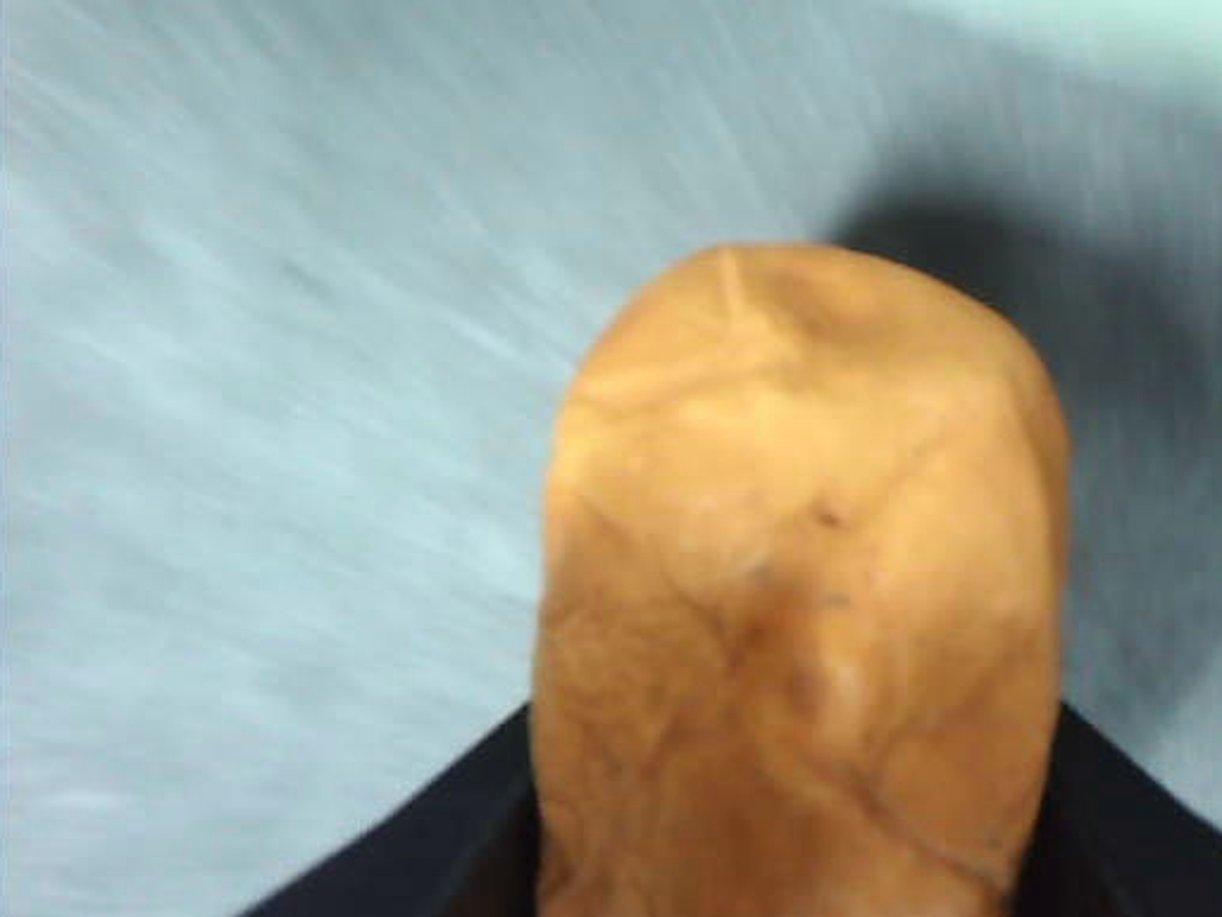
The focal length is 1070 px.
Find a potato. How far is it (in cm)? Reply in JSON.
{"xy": [803, 627], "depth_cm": 7.7}
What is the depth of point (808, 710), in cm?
7.5
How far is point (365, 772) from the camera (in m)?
0.184
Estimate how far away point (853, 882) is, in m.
0.074
